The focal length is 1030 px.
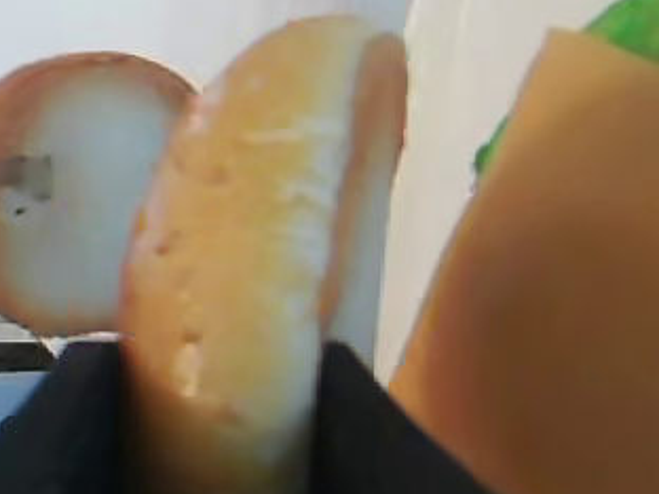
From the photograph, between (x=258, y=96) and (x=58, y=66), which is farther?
(x=58, y=66)

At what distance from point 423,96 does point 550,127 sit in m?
0.10

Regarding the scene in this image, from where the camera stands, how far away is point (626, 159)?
0.18m

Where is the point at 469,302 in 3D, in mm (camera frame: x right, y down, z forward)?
(25, 10, 194)

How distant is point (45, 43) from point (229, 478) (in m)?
0.43

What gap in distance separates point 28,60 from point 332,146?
432mm

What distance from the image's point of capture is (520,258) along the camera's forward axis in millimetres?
187

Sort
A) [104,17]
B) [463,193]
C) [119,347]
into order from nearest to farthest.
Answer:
[119,347], [463,193], [104,17]

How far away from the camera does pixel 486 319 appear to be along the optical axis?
0.19 m

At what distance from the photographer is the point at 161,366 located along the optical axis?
105 millimetres

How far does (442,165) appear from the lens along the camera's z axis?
0.28m

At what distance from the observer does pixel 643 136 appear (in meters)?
0.17

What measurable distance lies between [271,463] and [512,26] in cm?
18.4

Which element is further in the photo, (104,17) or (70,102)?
(104,17)

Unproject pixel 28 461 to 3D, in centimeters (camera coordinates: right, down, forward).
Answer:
(-2.6, 1.8, 8.8)

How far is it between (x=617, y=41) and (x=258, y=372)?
5.37 inches

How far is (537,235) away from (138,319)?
95 millimetres

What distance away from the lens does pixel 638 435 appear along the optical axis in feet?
0.54

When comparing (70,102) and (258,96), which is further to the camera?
(70,102)

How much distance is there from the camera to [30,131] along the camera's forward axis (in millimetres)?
299

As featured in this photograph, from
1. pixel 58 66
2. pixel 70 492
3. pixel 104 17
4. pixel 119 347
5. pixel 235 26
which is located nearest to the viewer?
pixel 70 492

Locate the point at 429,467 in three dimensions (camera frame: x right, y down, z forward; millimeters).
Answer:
(8, 19, 91)

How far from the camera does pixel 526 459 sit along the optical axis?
0.18m
